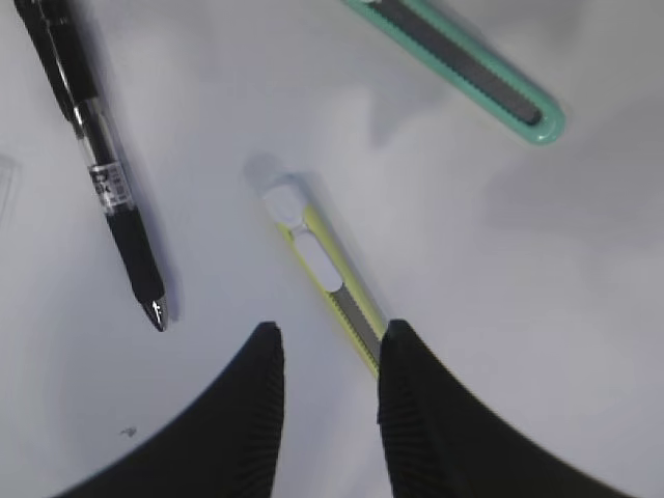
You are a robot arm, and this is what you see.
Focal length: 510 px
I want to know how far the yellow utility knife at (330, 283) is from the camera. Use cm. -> roughly 19.6 cm
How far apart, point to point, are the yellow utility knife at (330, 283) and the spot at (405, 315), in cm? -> roughly 4.0 cm
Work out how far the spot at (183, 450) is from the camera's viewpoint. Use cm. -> roughly 6.9 cm
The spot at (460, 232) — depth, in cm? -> roughly 20.1 cm
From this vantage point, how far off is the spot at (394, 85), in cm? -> roughly 18.0 cm
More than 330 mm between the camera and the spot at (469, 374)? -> nope
